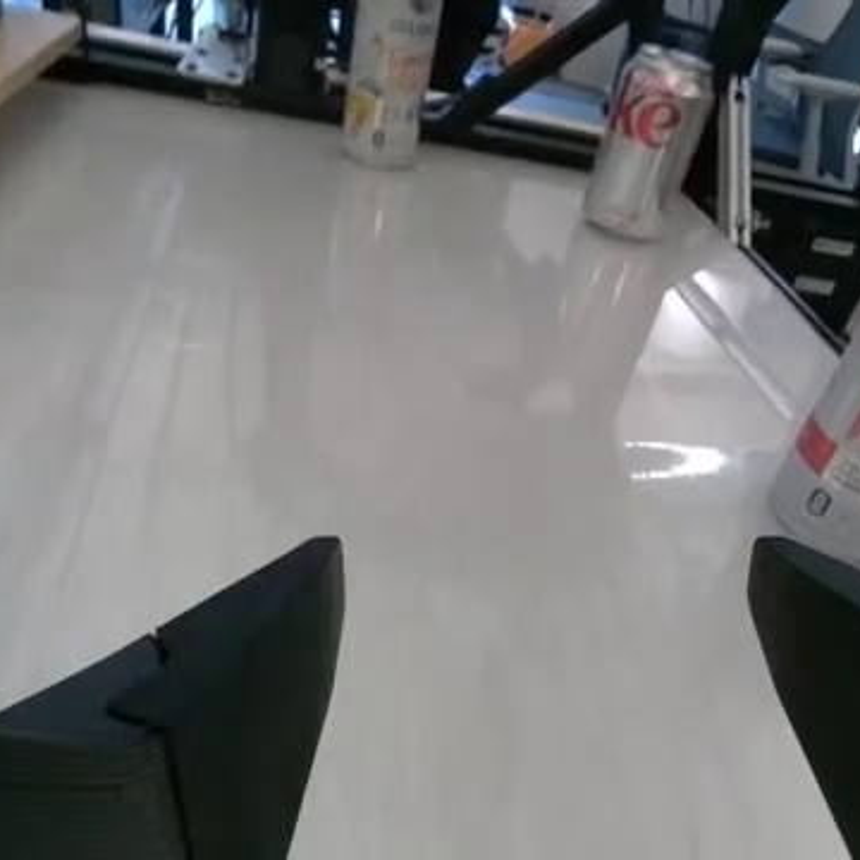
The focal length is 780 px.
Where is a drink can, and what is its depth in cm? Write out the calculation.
Location: (383, 51)
Edges: (350, 76), (426, 86)
Size in pixels = sqrt((426 - 350)**2 + (86 - 76)**2) = 77 px
Real size ~ 5.3 cm
Distance = focal length * real size / size in pixels = 780 * 5.3 / 77 = 53.7 cm
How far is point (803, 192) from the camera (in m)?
0.717
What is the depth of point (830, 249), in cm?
74.6
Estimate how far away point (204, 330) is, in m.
0.355
